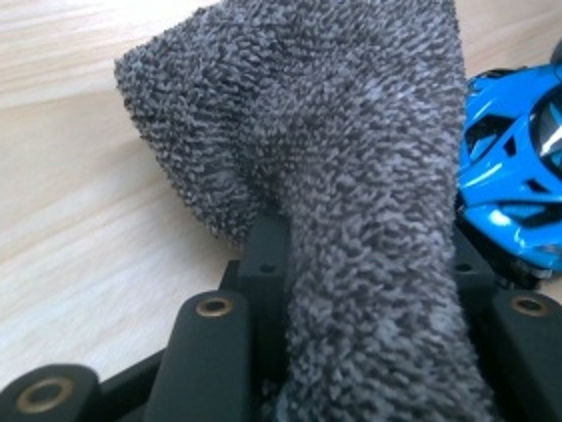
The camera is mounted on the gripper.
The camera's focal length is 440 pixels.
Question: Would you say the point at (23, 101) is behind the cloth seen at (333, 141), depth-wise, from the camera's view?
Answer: Yes.

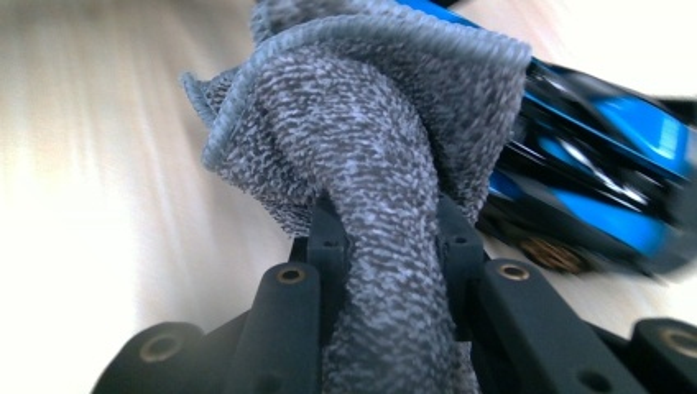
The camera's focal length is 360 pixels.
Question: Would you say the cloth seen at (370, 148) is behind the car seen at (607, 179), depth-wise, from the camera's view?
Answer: No.

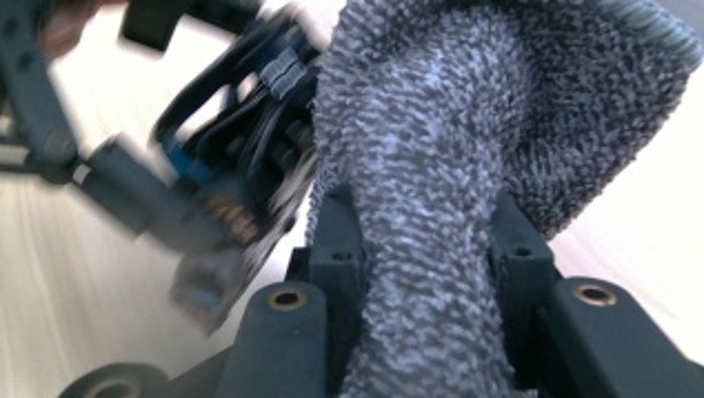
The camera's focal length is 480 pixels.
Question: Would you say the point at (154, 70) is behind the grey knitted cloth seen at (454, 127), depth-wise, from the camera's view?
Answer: Yes.

